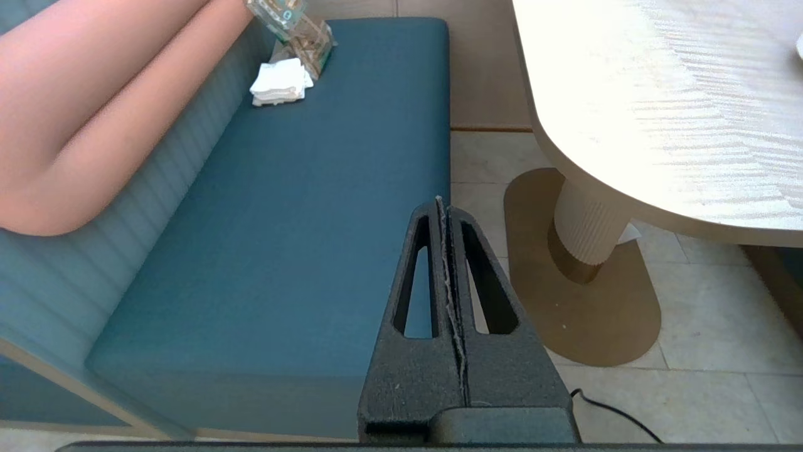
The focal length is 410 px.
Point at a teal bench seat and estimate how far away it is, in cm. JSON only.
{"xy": [235, 341], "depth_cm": 60.4}
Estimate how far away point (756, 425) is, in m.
0.94
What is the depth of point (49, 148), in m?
0.49
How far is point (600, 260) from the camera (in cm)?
108.3
